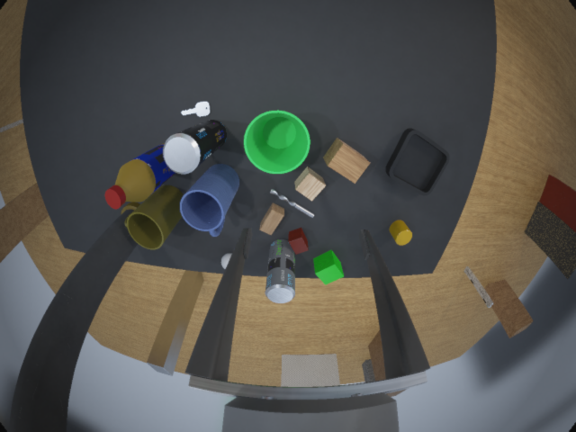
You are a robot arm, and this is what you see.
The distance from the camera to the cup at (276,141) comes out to 0.358 metres.
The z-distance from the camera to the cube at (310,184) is 0.363 metres.
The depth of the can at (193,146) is 0.234 metres.
